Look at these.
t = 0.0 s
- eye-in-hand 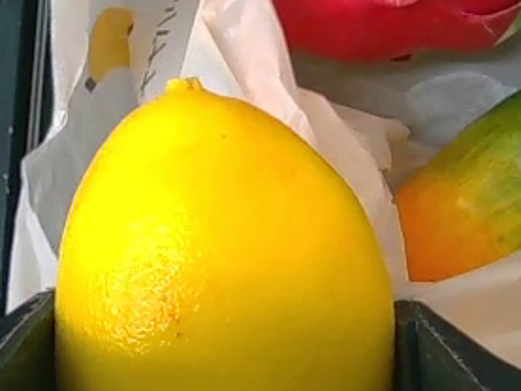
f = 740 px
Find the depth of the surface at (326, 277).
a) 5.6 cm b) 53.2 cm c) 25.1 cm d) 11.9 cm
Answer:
d
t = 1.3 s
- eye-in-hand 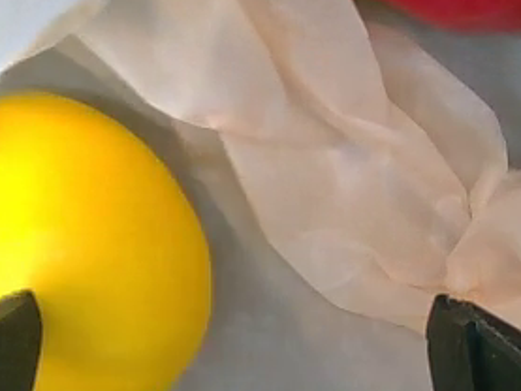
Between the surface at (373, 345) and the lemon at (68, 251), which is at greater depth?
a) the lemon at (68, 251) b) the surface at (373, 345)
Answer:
b
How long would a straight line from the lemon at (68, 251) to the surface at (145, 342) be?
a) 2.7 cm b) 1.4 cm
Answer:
a
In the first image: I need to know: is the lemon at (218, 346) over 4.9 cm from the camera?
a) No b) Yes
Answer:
b
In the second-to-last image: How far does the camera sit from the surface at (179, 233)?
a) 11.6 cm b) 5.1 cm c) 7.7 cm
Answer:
a
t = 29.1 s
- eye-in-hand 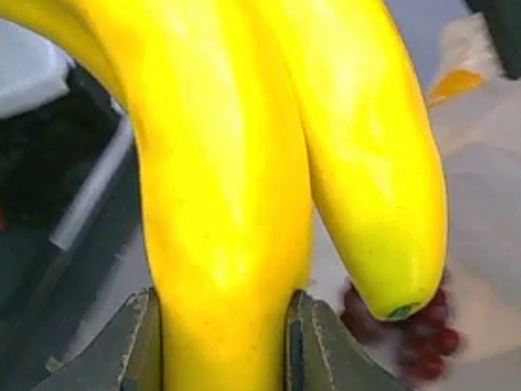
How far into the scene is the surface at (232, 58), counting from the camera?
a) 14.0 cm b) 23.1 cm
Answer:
a
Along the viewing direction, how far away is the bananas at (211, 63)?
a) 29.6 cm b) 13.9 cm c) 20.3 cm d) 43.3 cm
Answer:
b
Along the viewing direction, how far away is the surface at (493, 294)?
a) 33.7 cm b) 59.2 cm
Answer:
b
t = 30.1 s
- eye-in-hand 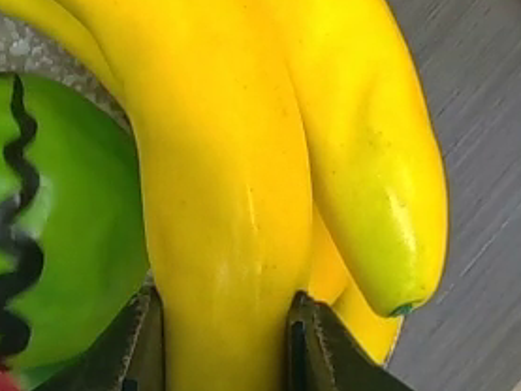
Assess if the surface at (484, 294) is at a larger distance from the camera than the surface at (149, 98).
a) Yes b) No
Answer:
a
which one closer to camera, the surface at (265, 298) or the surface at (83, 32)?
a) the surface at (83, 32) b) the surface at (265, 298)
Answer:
b
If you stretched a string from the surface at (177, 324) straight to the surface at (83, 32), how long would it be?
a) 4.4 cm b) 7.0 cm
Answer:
b
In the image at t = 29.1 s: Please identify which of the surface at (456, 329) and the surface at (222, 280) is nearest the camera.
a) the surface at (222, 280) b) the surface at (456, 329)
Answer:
a
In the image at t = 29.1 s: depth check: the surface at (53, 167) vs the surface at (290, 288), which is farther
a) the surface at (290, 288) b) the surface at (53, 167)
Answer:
b
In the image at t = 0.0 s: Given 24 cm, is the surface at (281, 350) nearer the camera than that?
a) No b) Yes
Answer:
b
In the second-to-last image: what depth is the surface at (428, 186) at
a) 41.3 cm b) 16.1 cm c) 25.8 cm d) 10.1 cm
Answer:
b
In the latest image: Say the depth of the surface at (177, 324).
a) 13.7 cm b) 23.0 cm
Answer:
a
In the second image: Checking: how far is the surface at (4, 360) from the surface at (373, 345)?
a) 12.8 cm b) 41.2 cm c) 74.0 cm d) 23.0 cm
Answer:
a
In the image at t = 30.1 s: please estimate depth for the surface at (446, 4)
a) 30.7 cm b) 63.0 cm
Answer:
a
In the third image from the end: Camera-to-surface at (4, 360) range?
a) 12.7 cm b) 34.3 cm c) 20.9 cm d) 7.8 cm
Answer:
a
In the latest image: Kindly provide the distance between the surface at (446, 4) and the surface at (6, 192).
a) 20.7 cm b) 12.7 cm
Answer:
a
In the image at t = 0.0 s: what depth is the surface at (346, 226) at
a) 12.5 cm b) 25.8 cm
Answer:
a
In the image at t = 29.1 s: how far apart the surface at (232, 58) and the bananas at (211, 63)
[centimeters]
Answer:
0.4 cm
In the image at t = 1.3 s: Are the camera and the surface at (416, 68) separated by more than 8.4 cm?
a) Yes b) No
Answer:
a
